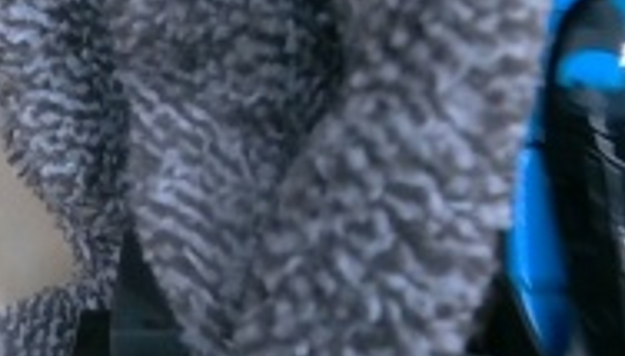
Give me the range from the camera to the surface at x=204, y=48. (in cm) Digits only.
7.8

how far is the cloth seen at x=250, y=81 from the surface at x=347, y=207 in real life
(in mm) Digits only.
20

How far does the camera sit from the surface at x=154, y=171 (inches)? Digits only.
3.2

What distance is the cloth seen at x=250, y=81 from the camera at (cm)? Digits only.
7.9

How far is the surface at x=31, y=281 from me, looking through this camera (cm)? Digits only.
12.0

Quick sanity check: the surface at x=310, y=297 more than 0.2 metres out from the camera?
no

